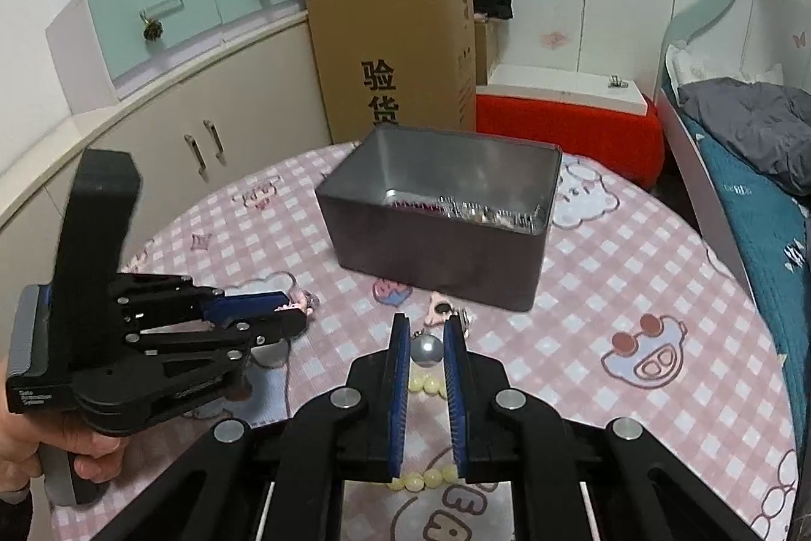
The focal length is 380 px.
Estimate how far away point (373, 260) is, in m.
0.252
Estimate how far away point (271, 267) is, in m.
0.279
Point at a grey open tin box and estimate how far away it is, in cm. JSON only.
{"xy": [444, 226], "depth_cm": 20.6}
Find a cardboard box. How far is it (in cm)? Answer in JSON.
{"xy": [395, 54], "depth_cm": 99.2}
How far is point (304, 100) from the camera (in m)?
1.106
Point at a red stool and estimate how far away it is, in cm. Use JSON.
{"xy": [567, 121], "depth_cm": 130.6}
